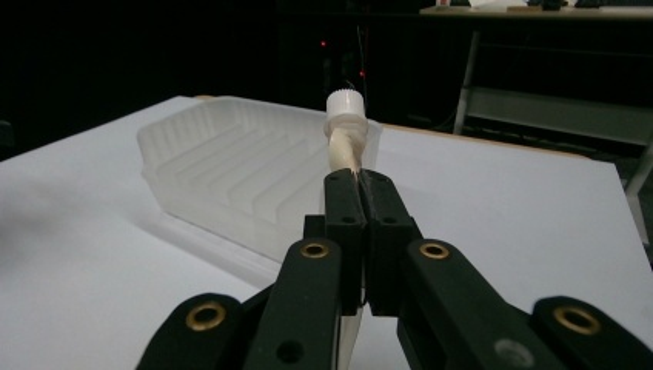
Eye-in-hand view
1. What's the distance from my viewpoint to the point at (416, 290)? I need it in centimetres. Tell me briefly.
Looking through the camera, the point at (416, 290) is about 6.5 cm away.
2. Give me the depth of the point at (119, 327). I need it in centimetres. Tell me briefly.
The z-distance from the camera to the point at (119, 327) is 25.4 cm.
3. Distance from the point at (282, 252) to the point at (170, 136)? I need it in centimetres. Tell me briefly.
The real-world distance between the point at (170, 136) and the point at (282, 252) is approximately 19.8 cm.
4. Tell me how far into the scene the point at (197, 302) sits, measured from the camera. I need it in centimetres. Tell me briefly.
From where the picture was taken, the point at (197, 302) is about 5.9 cm away.
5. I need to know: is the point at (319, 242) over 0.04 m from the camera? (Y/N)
Y
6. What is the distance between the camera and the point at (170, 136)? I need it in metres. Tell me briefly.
Relative to the camera, the point at (170, 136) sits at a depth of 0.374 m.
